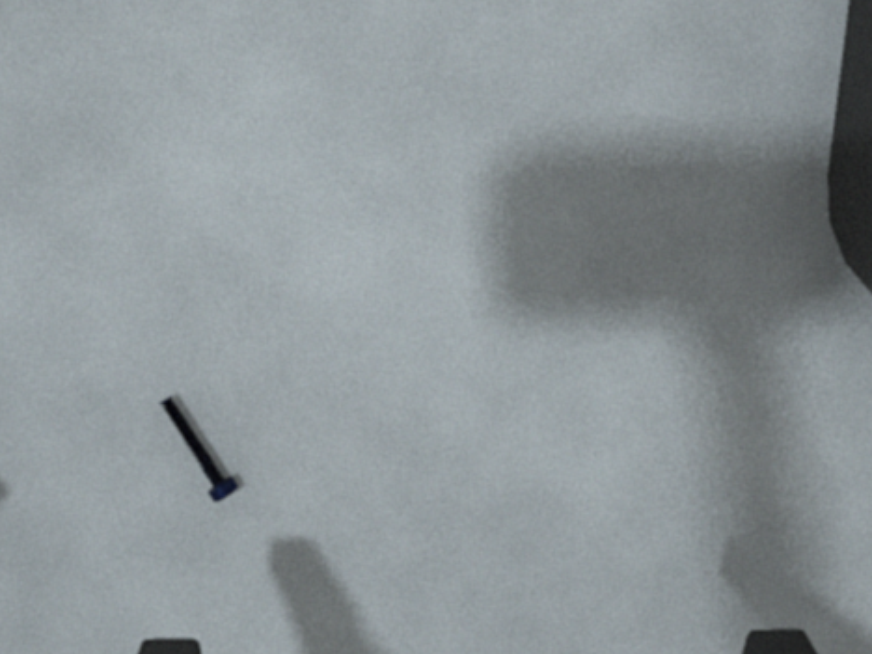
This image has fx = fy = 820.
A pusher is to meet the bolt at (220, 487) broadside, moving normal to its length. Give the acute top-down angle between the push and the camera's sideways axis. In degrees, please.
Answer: 29
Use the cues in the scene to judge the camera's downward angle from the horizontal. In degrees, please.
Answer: 82
